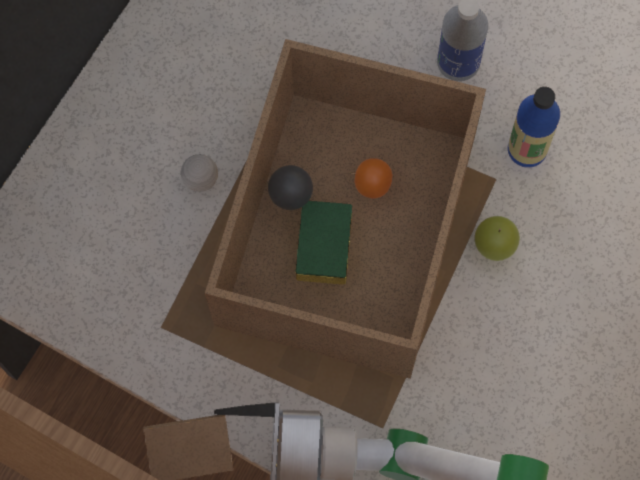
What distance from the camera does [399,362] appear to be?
6.841 ft

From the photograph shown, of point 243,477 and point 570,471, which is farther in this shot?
point 243,477

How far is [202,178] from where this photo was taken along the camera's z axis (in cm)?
220.9

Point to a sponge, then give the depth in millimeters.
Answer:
[324,242], 2180 millimeters

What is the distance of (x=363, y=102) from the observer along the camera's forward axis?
2.253m

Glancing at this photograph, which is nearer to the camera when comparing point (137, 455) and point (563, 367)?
point (563, 367)

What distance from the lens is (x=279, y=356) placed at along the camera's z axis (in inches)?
85.41

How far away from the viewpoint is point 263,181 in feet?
7.282

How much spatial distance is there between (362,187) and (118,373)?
1.486 feet

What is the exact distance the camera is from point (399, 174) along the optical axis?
2.256 metres

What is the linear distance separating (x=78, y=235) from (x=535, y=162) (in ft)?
2.303

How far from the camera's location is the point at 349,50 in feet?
7.642

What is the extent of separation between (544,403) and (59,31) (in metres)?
0.897

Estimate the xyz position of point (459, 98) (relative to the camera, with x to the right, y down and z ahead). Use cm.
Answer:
(20.3, -20.6, 214.6)

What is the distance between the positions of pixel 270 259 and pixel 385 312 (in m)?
0.190

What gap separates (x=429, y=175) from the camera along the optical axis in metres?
2.255

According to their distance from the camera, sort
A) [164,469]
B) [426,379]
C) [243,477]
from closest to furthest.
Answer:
[164,469], [426,379], [243,477]

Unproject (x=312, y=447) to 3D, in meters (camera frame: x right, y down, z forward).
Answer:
(-0.010, 0.283, 2.015)
